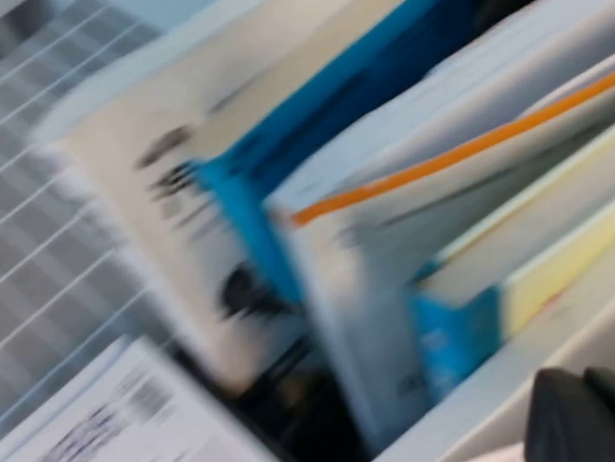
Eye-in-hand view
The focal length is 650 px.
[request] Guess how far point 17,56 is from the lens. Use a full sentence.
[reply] Along the camera's viewing axis, point 17,56 is 673 mm out.
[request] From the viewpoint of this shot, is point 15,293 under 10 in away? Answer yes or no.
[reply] no
